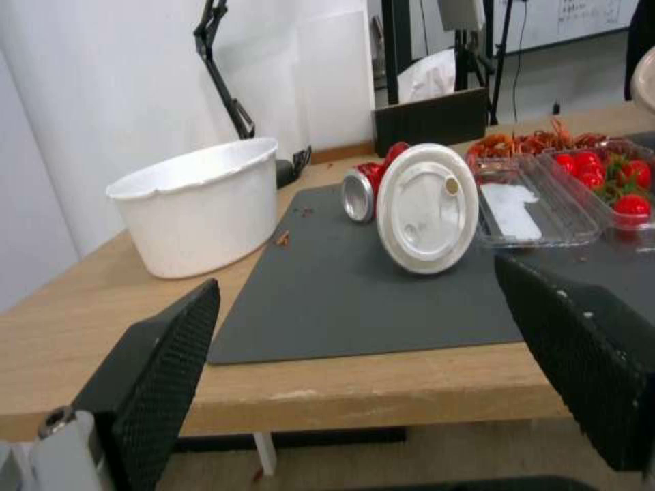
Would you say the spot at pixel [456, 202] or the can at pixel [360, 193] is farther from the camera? can at pixel [360, 193]
